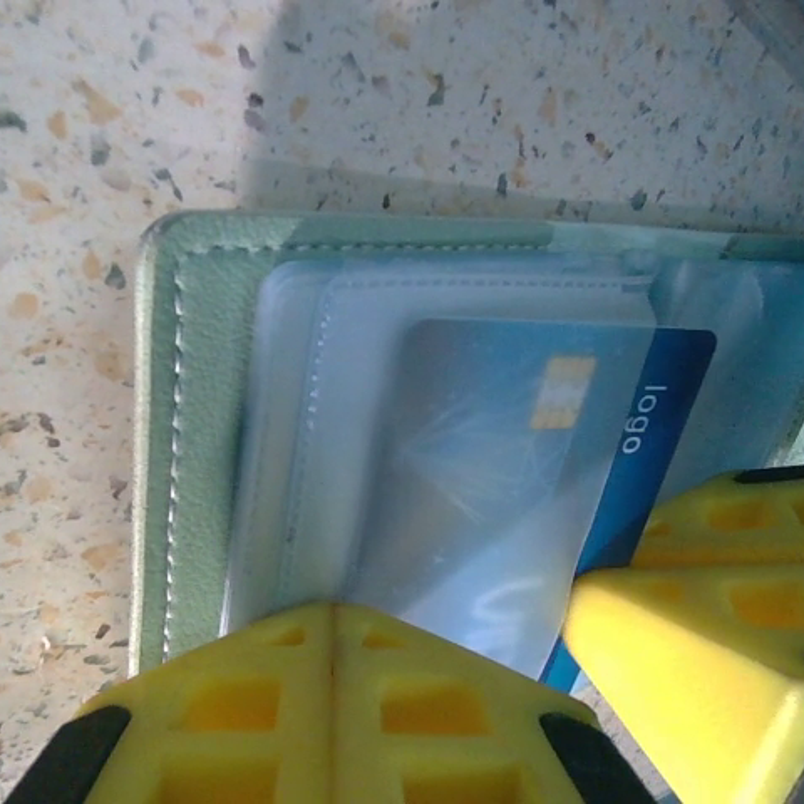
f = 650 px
hand lateral shift for the blue credit card @ (679,359) (cm; count left as positive)	-5.2
gripper line to the blue credit card @ (679,359), vertical (wrist cam) (cm; positive means up)	+3.4
